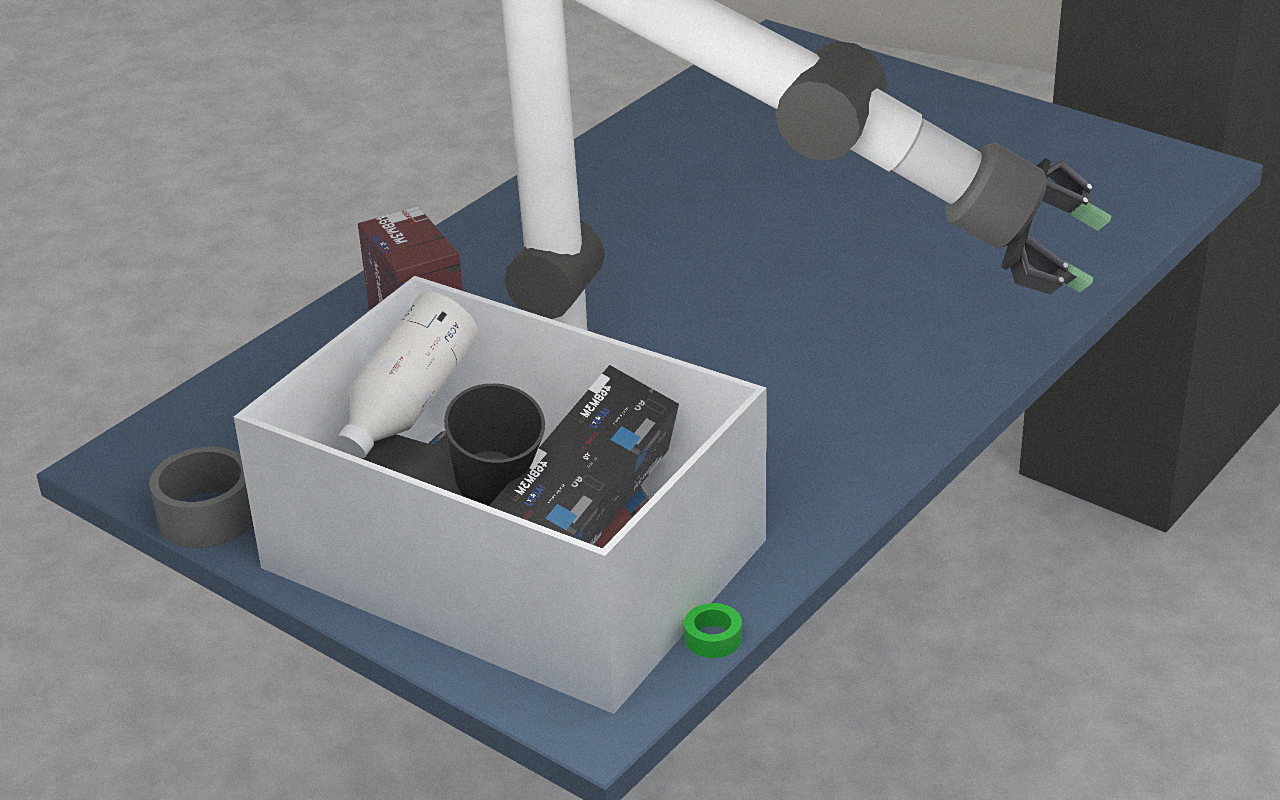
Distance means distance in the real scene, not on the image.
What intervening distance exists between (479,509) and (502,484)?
66 millimetres

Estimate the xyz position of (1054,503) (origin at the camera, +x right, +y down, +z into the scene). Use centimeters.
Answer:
(64.0, 16.0, 320.4)

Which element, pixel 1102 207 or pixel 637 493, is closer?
pixel 637 493

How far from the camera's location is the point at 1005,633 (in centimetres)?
296.6

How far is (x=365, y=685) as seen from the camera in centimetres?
292.4

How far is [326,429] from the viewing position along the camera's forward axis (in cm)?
190.1

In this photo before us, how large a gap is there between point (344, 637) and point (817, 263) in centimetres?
74.6

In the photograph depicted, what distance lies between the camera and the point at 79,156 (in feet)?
13.87

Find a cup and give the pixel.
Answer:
[492, 435]

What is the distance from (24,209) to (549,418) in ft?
7.92

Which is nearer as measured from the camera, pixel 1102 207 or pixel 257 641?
pixel 1102 207

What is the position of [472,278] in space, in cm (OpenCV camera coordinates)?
(-18.4, -13.3, 227.8)

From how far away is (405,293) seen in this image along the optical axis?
1.95m

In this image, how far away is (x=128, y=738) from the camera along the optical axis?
2853 mm

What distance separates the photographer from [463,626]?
176.6 cm

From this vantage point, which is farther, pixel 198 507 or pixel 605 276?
pixel 605 276

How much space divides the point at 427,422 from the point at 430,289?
0.16 m

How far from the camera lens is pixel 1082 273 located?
1.72 m
